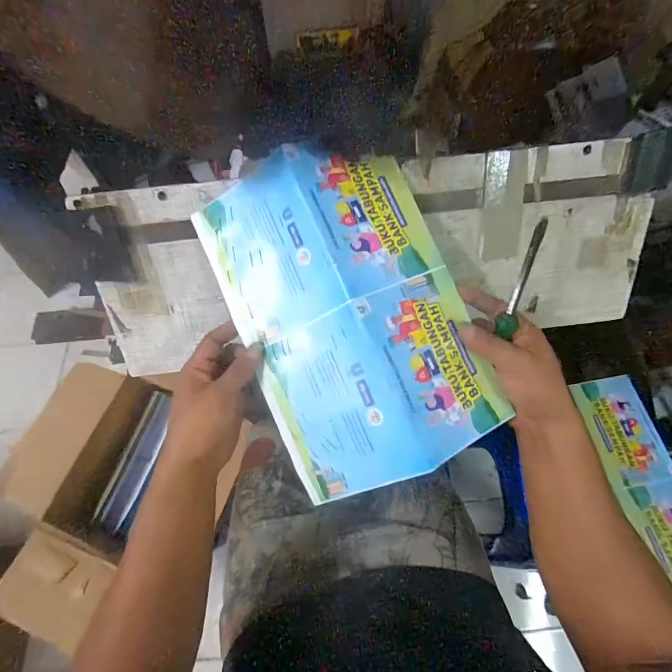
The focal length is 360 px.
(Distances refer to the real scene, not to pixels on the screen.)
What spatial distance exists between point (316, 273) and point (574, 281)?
31.5cm

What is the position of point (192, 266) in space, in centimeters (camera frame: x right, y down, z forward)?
(-15.4, -7.5, 38.2)

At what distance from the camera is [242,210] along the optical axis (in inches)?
13.45

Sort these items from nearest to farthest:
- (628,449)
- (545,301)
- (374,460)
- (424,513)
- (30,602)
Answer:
(374,460), (545,301), (424,513), (628,449), (30,602)

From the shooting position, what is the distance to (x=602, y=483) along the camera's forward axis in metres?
0.302

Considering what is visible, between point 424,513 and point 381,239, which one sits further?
point 424,513

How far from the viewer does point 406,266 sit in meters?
0.330

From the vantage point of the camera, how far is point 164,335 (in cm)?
40.7

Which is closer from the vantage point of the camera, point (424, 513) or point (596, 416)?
point (424, 513)

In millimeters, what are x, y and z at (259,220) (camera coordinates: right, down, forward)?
(-72, -108, 335)

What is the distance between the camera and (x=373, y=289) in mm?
312

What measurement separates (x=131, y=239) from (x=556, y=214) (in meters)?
0.449

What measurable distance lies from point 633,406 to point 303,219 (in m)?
0.571

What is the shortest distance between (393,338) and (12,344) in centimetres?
165.9

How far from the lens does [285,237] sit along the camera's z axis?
1.066 feet

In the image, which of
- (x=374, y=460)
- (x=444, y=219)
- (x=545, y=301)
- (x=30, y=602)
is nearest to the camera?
(x=374, y=460)

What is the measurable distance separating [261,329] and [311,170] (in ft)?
0.499

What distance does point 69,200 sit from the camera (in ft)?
1.105

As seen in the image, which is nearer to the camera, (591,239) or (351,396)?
(351,396)

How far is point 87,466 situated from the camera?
0.756 m

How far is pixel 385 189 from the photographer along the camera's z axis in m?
0.343

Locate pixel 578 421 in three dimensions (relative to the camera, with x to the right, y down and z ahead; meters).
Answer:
(0.210, 0.074, 0.309)

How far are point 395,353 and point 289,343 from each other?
0.322 ft
